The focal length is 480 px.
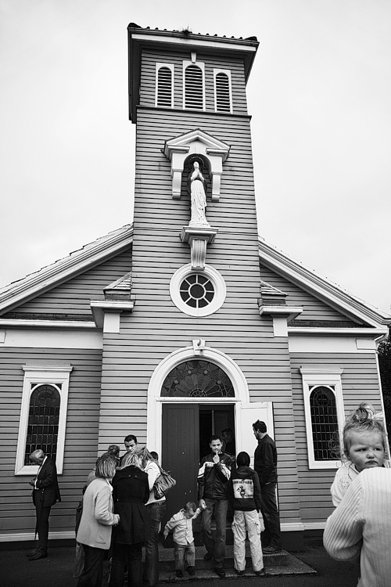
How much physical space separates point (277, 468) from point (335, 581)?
2.45m

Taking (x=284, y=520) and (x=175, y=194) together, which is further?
(x=175, y=194)

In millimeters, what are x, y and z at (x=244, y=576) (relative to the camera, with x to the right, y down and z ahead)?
(715, 4135, 7000)

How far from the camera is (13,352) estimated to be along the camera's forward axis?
34.9 ft

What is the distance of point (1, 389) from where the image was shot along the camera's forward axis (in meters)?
10.4

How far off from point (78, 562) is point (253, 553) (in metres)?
2.52

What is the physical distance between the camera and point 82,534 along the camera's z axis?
5633 millimetres

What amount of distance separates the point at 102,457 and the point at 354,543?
4400mm

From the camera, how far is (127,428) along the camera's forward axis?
8.91m

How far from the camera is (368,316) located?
471 inches

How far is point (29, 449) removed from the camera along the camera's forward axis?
10156mm

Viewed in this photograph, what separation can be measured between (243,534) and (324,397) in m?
5.13

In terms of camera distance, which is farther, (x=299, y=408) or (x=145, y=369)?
(x=299, y=408)

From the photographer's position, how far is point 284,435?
9.45m

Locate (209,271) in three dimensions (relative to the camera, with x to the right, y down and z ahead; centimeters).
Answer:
(31, -46, 1028)

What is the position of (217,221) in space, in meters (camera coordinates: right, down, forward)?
(0.50, -1.62, 10.75)

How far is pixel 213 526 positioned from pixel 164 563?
179cm

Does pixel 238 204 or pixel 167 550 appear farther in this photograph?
pixel 238 204

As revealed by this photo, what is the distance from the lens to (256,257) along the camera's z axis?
10641 millimetres

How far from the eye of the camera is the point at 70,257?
12.0m

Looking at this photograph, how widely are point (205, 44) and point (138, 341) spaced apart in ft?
25.3
